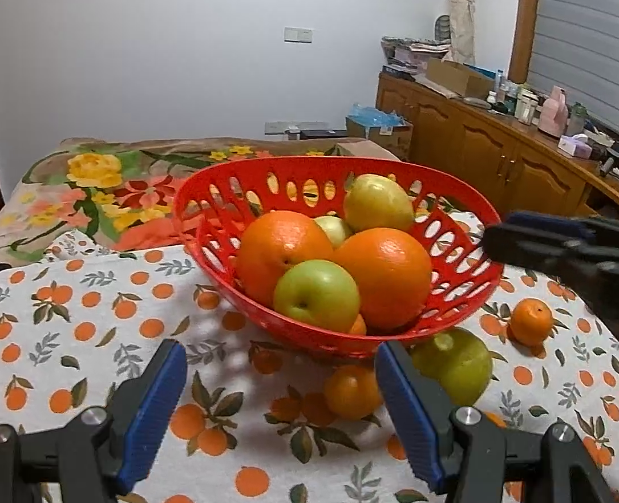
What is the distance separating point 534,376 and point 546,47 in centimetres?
198.5

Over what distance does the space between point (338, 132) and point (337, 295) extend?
7.182 ft

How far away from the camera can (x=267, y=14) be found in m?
1.685

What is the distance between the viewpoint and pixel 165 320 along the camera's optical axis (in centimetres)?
27.1

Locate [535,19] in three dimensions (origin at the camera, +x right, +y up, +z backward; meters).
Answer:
(1.296, 1.288, -1.322)

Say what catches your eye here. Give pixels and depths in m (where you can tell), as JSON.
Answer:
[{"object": "apple", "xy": [315, 294], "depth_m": 0.196}, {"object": "mandarin", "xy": [352, 392], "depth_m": 0.205}, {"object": "basket", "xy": [469, 269]}, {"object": "tablecloth", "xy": [149, 332], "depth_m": 0.258}, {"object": "pear", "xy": [377, 203], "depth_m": 0.291}]

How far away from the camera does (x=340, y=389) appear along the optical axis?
208mm

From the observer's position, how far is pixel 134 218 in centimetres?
86.8

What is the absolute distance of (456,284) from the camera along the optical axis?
26.0cm

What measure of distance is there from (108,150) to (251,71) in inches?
44.21

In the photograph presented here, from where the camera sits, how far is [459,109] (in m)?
1.548

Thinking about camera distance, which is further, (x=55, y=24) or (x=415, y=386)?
(x=55, y=24)

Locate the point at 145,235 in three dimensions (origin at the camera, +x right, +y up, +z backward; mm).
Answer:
(-410, 42, -813)

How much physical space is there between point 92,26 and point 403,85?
186.0 cm

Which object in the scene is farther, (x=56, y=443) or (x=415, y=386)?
(x=415, y=386)

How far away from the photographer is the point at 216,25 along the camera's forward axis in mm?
1633

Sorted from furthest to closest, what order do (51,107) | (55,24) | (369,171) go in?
1. (51,107)
2. (55,24)
3. (369,171)

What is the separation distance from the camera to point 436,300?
266 millimetres
